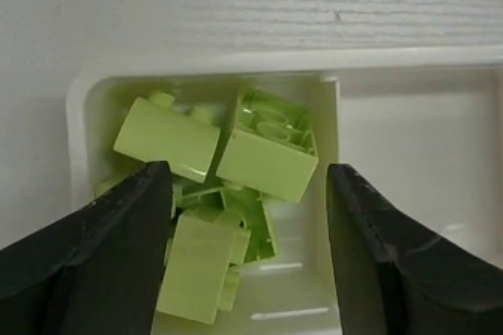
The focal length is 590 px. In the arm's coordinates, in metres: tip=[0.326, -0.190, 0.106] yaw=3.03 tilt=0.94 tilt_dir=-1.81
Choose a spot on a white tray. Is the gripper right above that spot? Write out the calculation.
White tray: pixel (200, 65)
Where the gripper would land: (237, 165)
Gap right in the picture ≈ -0.013 m
Gap up in the picture ≈ 0.033 m
Picture right, in the arm's axes = (cos(yaw), sin(yaw)) = (cos(3.03), sin(3.03)) = (-0.994, 0.111)
Picture up, in the arm's axes = (-sin(yaw), cos(yaw)) = (-0.111, -0.994)
Move = gap right * picture right + gap up * picture up = -0.013 * (-0.994, 0.111) + 0.033 * (-0.111, -0.994) = (0.009, -0.034) m
Goal = tip + move = (0.326, -0.190) + (0.009, -0.034) = (0.335, -0.224) m
Length of the move = sqrt(0.009^2 + (-0.034)^2) = 0.035 m
Lined up (within 0.02 m)? 0.035 >= 0.02, so no
